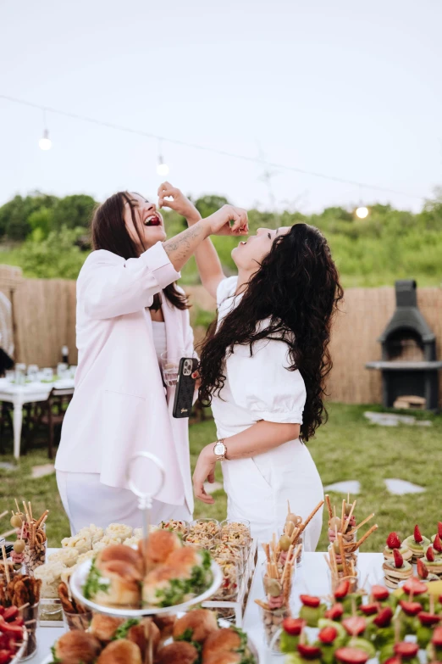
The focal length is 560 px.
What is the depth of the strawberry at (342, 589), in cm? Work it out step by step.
Edges: (349, 580), (335, 600)
Actual size ≈ 5.0 cm
Size in pixels = √((349 - 335)² + (600 - 580)²) = 24 px
Distance = focal length × actual size / size in pixels = 560 × 5.0 / 24 = 116.7 cm
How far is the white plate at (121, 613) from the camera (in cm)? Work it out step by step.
Edges: (69, 585), (220, 586)
Actual size ≈ 24.0 cm
Size in pixels = √((220 - 69)² + (586 - 585)²) = 151 px
Distance = focal length × actual size / size in pixels = 560 × 24.0 / 151 = 89.0 cm
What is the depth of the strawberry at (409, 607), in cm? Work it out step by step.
Edges: (399, 605), (422, 608)
Actual size ≈ 4.6 cm
Size in pixels = √((422 - 399)² + (608 - 605)²) = 23 px
Distance = focal length × actual size / size in pixels = 560 × 4.6 / 23 = 112.0 cm
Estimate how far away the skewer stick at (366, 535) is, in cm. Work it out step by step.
Edges: (377, 525), (352, 551)
Actual size ≈ 9.3 cm
Size in pixels = √((377 - 352)² + (551 - 525)²) = 36 px
Distance = focal length × actual size / size in pixels = 560 × 9.3 / 36 = 144.7 cm
